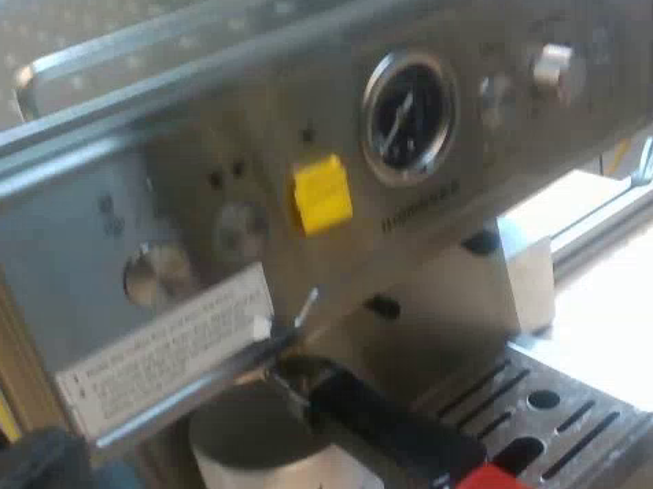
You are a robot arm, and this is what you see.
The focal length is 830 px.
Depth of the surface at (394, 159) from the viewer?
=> 11.3 in
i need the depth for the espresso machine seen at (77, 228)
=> 8.7 in
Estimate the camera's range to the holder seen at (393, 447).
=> 10.6 in
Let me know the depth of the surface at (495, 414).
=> 18.6 in
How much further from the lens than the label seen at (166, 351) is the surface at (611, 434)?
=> 7.7 in
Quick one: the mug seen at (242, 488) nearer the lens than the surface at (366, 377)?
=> Yes
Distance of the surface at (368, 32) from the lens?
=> 10.4 in
